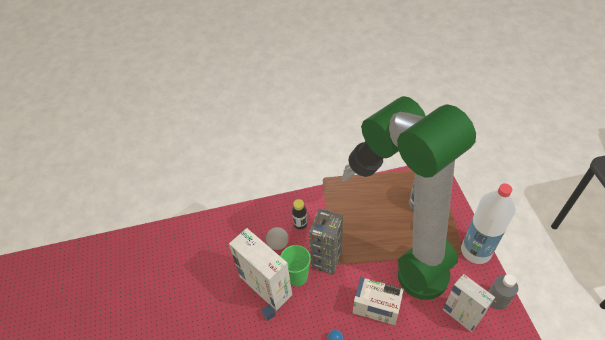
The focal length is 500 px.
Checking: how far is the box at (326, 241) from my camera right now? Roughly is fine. 1.3 m
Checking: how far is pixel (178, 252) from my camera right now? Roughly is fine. 1.5 m
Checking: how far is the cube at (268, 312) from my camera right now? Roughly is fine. 1.3 m
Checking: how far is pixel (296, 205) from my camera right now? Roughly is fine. 1.5 m
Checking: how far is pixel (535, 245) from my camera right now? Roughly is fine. 2.2 m
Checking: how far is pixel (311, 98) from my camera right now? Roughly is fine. 2.8 m
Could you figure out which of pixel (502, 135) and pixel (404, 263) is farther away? pixel (502, 135)
